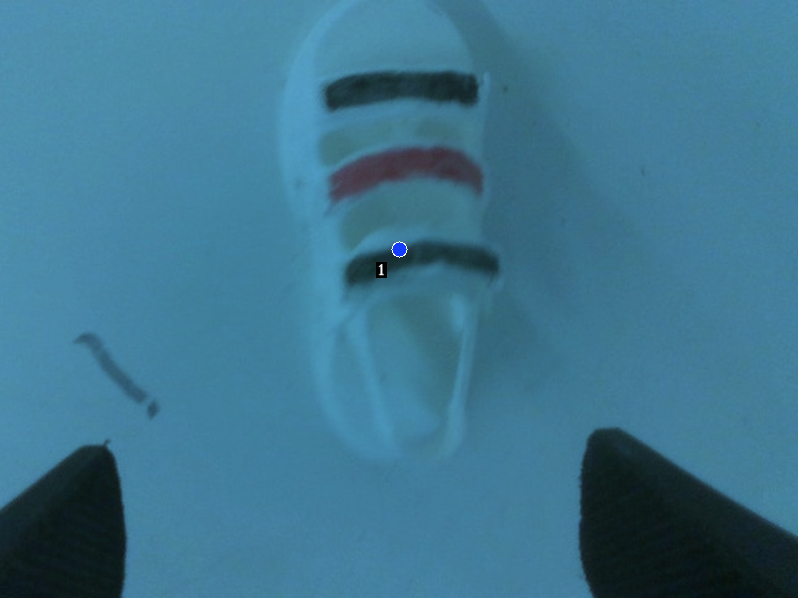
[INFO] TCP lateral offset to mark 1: 13 millimetres to the right
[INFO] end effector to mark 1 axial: 81 millimetres
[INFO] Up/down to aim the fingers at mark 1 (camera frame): up
